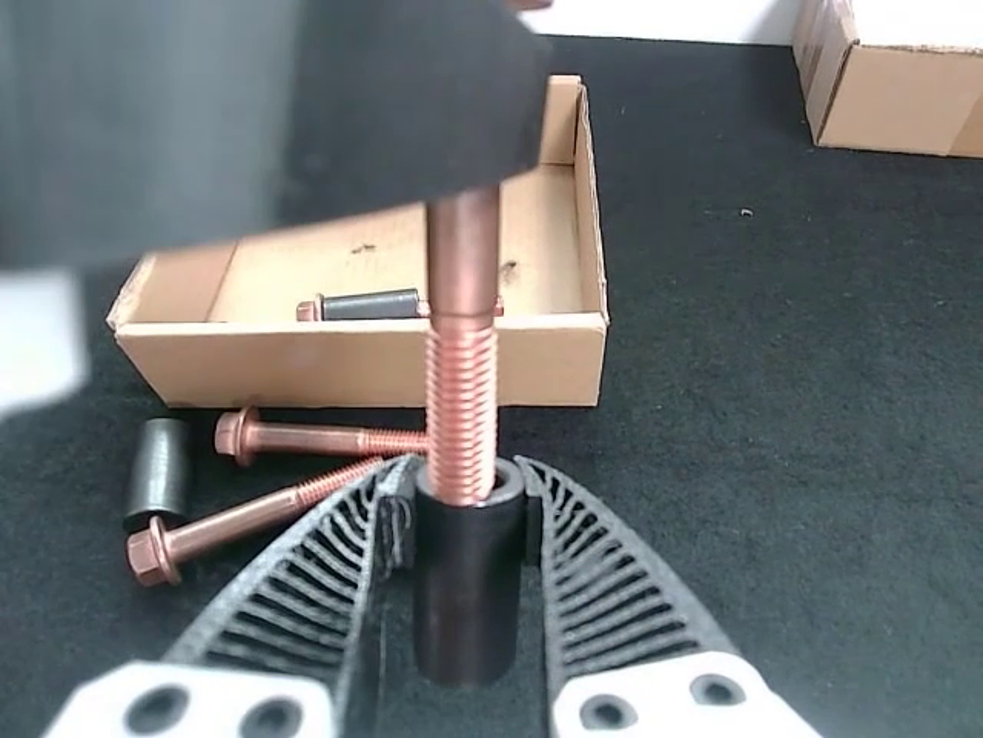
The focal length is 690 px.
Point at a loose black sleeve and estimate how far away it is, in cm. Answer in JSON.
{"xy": [157, 469], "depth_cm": 21.8}
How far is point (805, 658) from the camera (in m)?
0.188
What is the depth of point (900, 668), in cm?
18.6
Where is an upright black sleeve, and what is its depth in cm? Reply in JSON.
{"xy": [469, 592], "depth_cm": 11.9}
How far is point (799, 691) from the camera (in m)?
0.183
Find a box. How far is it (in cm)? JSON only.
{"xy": [370, 365], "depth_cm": 22.6}
